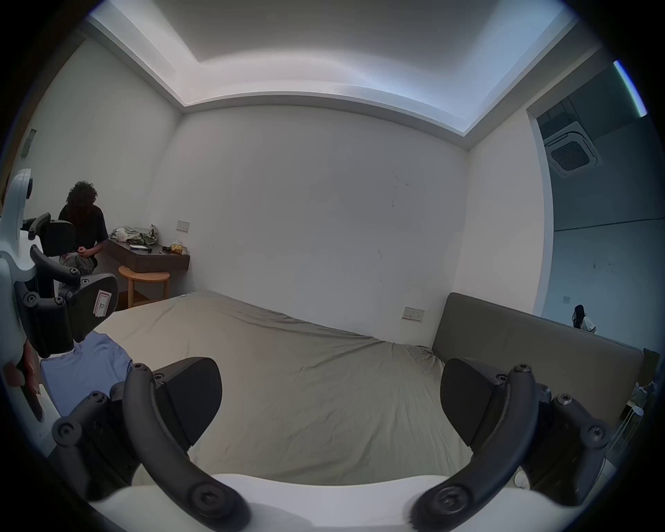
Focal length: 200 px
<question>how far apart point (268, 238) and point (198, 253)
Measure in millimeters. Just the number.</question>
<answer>721</answer>
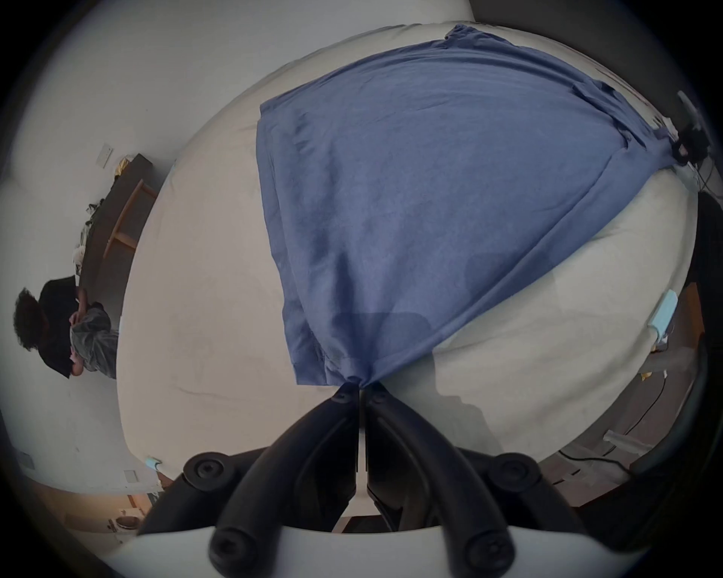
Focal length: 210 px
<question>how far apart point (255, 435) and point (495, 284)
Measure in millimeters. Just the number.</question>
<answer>187</answer>
